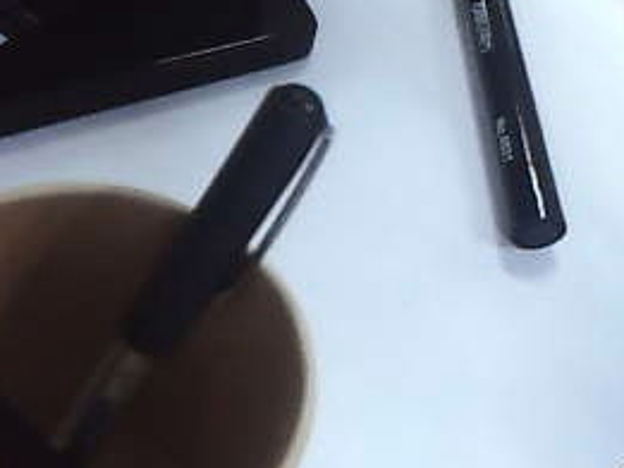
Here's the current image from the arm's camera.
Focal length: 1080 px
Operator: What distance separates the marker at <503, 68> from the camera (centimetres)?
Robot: about 35.0 centimetres
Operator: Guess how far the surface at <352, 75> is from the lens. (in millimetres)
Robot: about 355 millimetres
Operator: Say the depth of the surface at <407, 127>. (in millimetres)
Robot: about 347 millimetres
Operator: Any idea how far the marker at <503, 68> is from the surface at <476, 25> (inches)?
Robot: about 0.8 inches
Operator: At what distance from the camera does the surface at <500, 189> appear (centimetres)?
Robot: about 34.0 centimetres
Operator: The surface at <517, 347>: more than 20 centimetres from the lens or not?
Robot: yes
